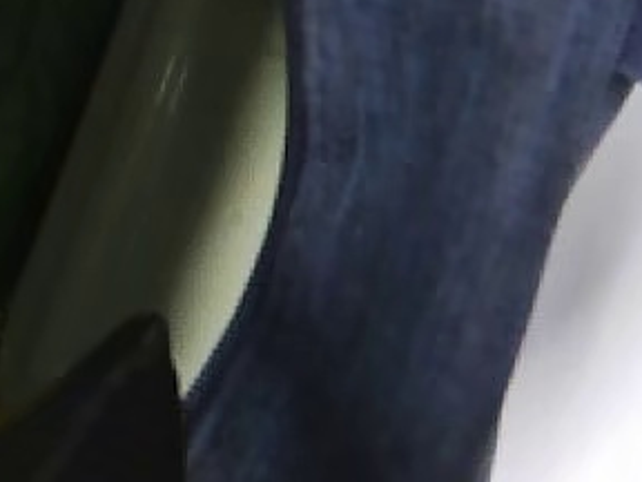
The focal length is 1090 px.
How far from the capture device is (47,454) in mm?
92

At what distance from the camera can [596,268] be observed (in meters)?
0.290

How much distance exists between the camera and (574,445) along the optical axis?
0.294m

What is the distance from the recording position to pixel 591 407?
0.293m

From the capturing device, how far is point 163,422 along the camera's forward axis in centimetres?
11.4
